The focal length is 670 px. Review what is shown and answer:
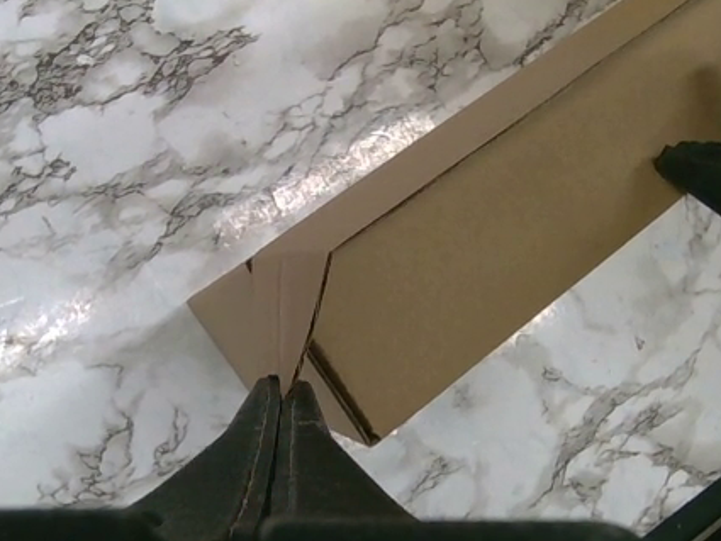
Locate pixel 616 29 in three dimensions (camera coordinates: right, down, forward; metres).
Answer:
(0.082, -0.077, 0.223)

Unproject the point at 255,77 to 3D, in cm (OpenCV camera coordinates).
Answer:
(-5.8, -10.6, 36.7)

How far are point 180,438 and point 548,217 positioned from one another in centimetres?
22.3

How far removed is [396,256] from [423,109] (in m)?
0.233

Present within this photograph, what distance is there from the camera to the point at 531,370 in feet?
1.337

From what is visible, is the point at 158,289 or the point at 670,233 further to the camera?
the point at 670,233

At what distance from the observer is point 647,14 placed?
22.6 cm

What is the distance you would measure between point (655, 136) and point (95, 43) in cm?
27.1

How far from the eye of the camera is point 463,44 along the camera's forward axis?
1.355ft

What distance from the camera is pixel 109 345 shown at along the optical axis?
0.328 meters

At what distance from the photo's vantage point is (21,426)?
0.310 metres

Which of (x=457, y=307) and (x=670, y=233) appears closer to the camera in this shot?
(x=457, y=307)

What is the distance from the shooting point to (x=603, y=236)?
210 millimetres

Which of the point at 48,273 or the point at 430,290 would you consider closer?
the point at 430,290

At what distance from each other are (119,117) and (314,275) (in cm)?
21.7

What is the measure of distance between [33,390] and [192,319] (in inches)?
3.37

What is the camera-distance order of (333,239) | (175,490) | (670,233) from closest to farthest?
(175,490) → (333,239) → (670,233)

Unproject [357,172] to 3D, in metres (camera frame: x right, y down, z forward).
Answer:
(-0.003, -0.055, 0.382)

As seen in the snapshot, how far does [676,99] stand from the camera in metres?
0.224

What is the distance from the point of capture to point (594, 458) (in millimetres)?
417

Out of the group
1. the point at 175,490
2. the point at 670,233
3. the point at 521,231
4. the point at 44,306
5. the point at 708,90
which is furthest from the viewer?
the point at 670,233

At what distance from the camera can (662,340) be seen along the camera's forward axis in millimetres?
442

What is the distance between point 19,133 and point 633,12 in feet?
0.908
